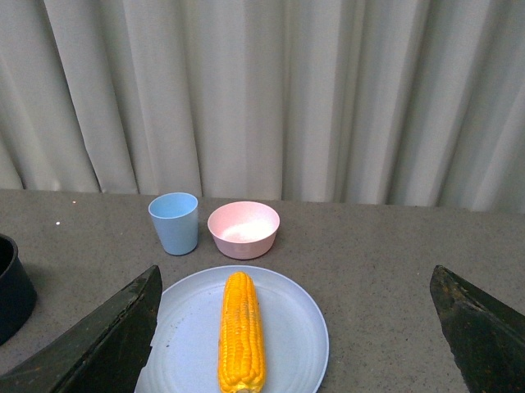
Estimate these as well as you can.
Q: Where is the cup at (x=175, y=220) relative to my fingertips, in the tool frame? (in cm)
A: Left: 14.2cm, then down: 20.7cm, then forward: 34.0cm
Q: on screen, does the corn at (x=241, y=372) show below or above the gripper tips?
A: Below
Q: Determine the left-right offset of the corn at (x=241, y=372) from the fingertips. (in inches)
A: Left: 1.1in
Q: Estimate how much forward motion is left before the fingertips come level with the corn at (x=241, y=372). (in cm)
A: 11.2cm
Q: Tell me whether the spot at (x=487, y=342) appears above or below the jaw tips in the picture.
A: Below
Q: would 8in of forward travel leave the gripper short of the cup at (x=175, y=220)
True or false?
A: True
